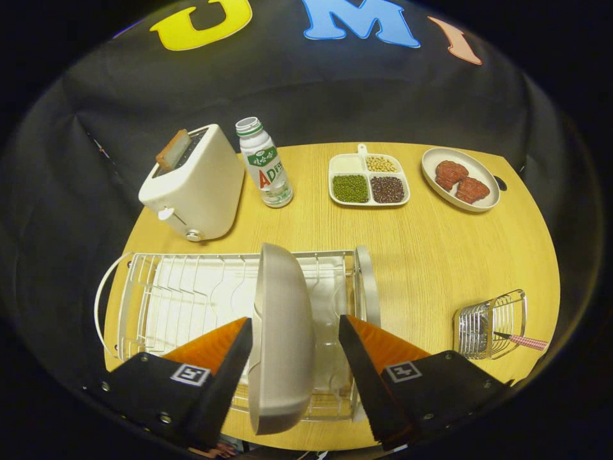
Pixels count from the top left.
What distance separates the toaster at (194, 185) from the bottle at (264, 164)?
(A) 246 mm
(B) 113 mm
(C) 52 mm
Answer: B
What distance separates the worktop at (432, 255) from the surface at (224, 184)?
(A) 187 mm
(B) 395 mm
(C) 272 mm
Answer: B
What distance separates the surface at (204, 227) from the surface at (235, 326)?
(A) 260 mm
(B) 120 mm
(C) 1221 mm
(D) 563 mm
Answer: A
